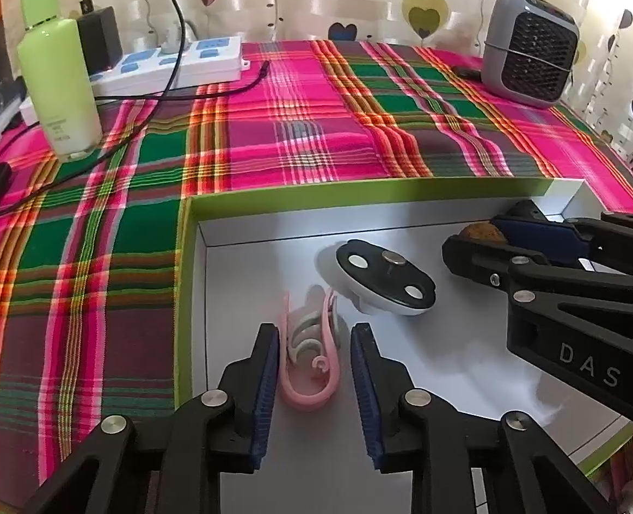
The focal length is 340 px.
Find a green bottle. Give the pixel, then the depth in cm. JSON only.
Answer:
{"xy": [56, 69], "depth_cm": 14.6}

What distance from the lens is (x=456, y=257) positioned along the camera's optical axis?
0.144m

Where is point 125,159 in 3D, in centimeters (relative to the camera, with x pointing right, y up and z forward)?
(-13.5, 6.9, 20.3)

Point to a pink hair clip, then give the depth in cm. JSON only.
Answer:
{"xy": [312, 358], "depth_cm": 10.9}

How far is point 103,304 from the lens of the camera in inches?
5.41

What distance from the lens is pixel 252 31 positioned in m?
0.362

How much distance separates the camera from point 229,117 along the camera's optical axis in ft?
0.769

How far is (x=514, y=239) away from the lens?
148 mm

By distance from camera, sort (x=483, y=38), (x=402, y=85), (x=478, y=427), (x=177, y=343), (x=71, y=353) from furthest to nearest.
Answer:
(x=483, y=38) > (x=402, y=85) > (x=71, y=353) > (x=177, y=343) > (x=478, y=427)

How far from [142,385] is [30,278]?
10.3 cm

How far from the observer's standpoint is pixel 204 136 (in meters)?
0.214

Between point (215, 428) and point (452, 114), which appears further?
point (452, 114)

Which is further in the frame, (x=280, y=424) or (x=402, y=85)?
(x=402, y=85)

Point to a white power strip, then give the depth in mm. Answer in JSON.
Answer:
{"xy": [168, 61], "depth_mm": 255}

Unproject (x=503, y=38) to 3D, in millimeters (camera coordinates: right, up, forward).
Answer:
(196, 227, 255)

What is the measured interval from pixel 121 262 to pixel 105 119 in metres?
0.174

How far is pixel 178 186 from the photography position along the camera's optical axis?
186 mm

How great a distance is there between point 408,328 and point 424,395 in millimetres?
67

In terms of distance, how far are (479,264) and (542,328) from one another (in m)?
0.058

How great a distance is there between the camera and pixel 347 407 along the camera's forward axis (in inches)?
4.76
